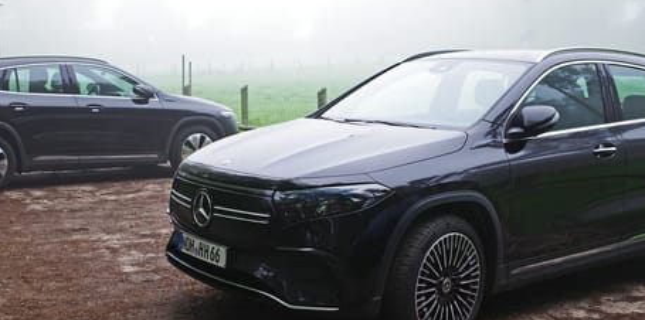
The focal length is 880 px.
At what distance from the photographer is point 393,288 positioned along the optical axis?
187 inches

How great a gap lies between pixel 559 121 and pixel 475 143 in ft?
2.66

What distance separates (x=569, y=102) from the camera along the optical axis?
234 inches

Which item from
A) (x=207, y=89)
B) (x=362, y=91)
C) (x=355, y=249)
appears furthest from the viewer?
(x=207, y=89)

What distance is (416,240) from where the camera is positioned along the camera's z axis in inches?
189

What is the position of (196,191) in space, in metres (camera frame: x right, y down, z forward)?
(-0.75, 0.19, 5.20)

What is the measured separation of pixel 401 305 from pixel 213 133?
8.36 metres

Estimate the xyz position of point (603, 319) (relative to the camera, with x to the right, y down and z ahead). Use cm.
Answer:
(178, 101, 567)

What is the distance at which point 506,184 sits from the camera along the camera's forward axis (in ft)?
17.3

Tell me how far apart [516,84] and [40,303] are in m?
3.47

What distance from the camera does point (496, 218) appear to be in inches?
205

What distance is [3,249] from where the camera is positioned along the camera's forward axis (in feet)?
24.9

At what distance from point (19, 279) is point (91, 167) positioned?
5260mm

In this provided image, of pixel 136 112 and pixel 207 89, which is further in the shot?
pixel 207 89

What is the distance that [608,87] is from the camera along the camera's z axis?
20.5 ft

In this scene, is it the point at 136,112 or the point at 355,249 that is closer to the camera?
the point at 355,249

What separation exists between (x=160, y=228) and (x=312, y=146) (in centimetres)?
374

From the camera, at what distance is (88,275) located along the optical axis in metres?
6.68

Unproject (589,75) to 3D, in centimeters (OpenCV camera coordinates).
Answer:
(184, -58, 617)

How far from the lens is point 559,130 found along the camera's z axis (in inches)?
225

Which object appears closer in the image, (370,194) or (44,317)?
(370,194)

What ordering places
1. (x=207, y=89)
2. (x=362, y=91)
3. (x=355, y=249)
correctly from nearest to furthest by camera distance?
(x=355, y=249), (x=362, y=91), (x=207, y=89)

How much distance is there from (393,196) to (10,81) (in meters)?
7.82
